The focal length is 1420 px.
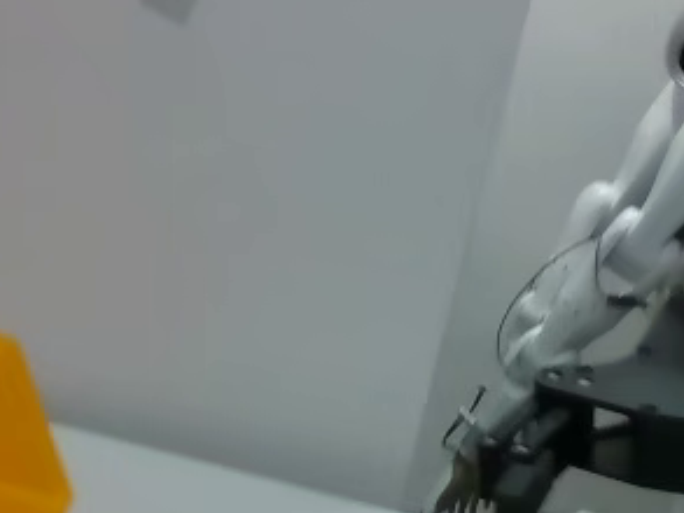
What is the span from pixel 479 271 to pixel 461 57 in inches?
70.41

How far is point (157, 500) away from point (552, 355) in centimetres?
133.4

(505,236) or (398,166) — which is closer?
(398,166)

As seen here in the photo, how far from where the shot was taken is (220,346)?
0.866 m

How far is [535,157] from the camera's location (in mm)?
2561

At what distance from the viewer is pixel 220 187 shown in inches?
33.49

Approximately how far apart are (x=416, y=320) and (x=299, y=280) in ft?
0.243

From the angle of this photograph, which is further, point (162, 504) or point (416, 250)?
point (416, 250)

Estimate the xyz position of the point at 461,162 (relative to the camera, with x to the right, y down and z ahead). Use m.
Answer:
(0.069, -0.055, 0.841)

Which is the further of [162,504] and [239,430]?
[239,430]

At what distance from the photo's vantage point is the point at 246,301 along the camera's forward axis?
0.860m

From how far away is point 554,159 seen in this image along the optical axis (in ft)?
8.391

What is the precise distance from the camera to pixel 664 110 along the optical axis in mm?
2187

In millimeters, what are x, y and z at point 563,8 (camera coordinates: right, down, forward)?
(376, -421, 2506)

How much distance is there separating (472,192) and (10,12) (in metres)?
0.291

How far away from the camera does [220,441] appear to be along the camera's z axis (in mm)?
874

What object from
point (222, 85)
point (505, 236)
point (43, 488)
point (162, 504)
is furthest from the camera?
point (505, 236)

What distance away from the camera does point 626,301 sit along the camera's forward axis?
1993 mm

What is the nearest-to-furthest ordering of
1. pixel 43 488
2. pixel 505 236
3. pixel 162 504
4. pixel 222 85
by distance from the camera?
1. pixel 43 488
2. pixel 162 504
3. pixel 222 85
4. pixel 505 236

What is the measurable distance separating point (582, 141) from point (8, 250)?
180.4 cm

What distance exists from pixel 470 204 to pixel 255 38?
0.517 ft

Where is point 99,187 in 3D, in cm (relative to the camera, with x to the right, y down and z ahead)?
(-14.6, -4.2, 85.6)

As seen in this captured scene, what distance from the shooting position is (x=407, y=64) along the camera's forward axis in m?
0.833
